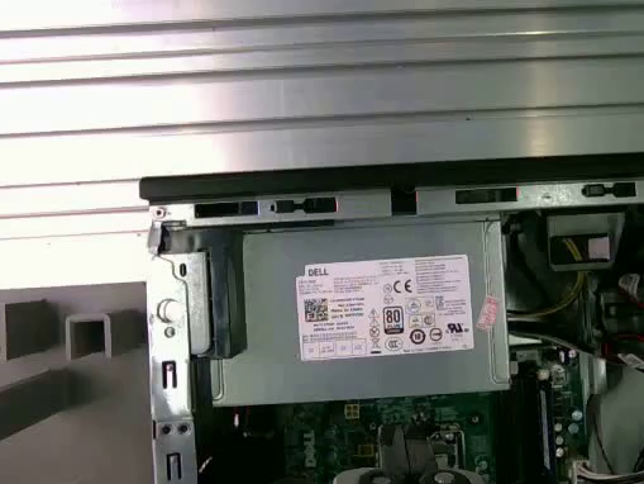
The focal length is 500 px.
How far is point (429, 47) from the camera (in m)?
0.388
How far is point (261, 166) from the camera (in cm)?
38.1
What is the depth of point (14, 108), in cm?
37.9
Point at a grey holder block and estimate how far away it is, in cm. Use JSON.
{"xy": [8, 331], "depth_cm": 33.2}
